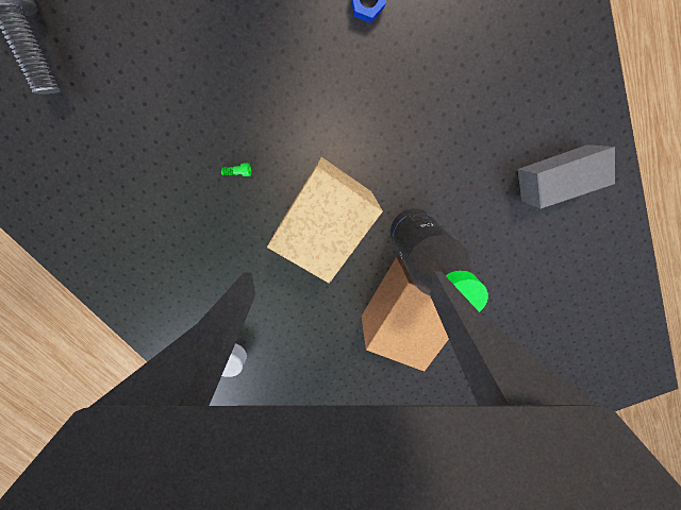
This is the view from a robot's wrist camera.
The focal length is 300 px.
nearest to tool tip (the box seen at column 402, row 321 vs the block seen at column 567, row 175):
The box.
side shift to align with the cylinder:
13.1 centimetres to the left.
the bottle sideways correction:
6.9 centimetres to the right.
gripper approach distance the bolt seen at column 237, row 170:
17.8 centimetres.
